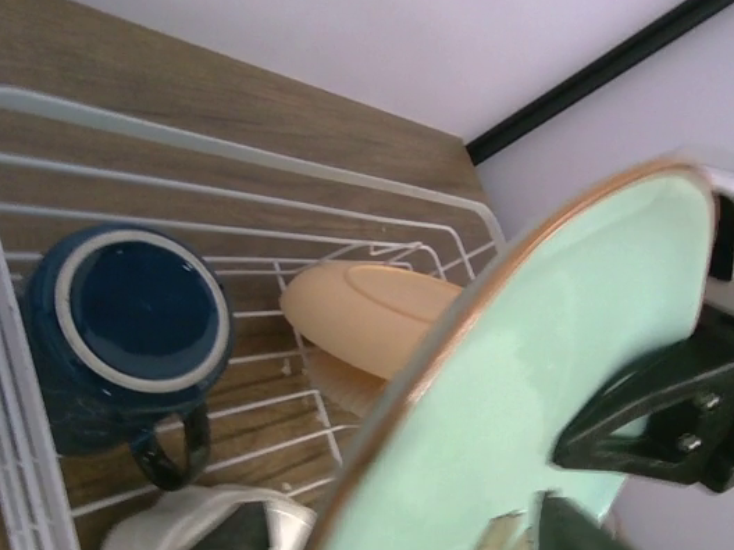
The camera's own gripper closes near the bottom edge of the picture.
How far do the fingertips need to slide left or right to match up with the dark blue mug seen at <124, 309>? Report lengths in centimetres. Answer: left: 11.0 cm
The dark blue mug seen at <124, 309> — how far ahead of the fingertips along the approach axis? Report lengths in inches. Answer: about 5.0 in
